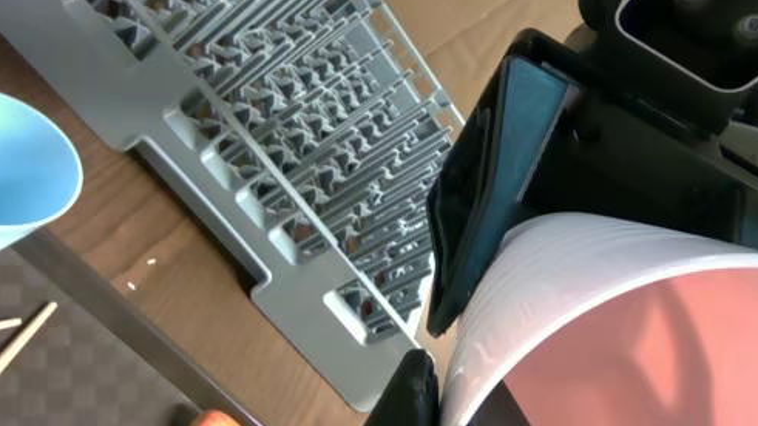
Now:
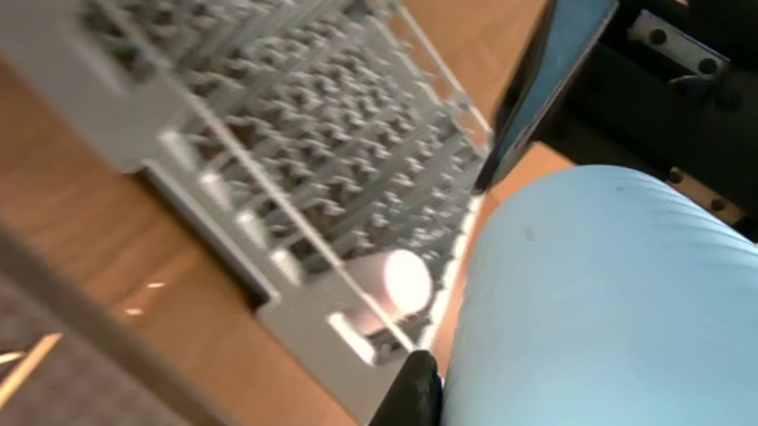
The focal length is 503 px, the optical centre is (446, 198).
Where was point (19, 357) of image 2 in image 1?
[22, 323]
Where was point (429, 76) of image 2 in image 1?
[410, 73]
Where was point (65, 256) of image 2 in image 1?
[64, 229]
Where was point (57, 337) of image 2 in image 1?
[57, 306]
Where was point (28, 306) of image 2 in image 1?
[30, 274]
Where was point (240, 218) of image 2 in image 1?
[237, 196]
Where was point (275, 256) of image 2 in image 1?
[271, 236]
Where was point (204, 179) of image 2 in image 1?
[203, 157]
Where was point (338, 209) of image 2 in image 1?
[326, 197]
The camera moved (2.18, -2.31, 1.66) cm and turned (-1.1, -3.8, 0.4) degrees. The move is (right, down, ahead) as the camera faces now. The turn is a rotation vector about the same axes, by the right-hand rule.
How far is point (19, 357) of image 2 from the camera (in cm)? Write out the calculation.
Same point in image 1: (22, 323)
Lens distortion: small
With the camera's turn undone = (22, 323) rotated by (1.1, 3.8, -0.4) degrees = (79, 309)
Disparity in x = 79 - 19 = 60 px
Pixels from centre = 79 - 446 = -367 px
Depth = (focal length × move right - pixels from centre × move ahead) / disparity = (503 × 2.18 - (-367) × 1.66) / 60 = (1096.54 - (-609.22)) / 60 = 1705.76 / 60 = 28.4 cm
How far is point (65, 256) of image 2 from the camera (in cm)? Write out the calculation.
Same point in image 1: (64, 229)
Lens distortion: small
With the camera's turn undone = (64, 229) rotated by (1.1, 3.8, -0.4) degrees = (115, 221)
Disparity in x = 115 - 65 = 50 px
Pixels from centre = 115 - 446 = -331 px
Depth = (focal length × move right - pixels from centre × move ahead) / disparity = (503 × 2.18 - (-331) × 1.66) / 50 = (1096.54 - (-549.46)) / 50 = 1646 / 50 = 32.9 cm
